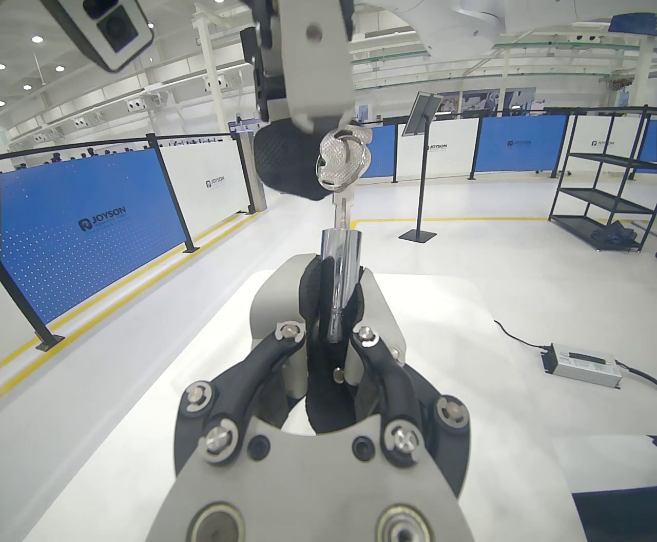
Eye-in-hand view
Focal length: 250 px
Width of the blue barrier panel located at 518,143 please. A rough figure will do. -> ~0.91m
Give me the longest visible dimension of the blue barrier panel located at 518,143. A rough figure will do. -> ~1.36m
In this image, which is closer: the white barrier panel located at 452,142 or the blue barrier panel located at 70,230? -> The blue barrier panel
